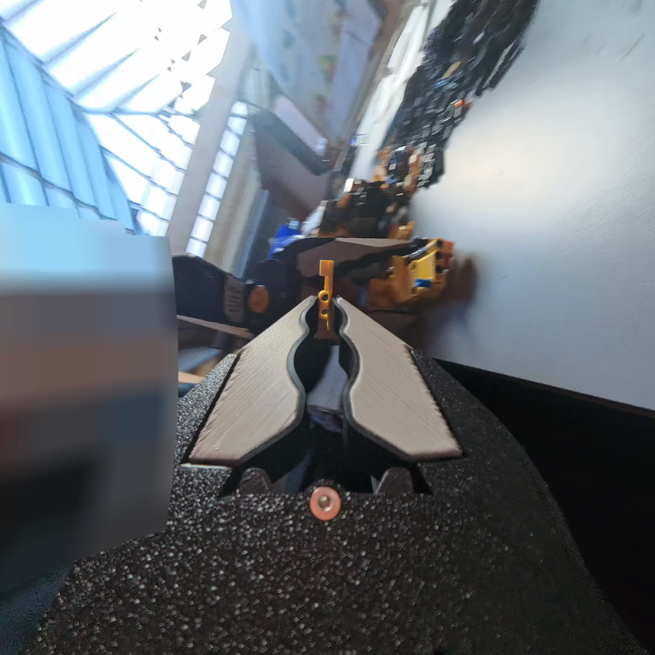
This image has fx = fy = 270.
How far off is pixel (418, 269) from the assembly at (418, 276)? The distance is about 0.5 centimeters.
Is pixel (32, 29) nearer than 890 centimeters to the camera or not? yes
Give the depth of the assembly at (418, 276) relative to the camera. Somewhere near 17.2 centimeters.
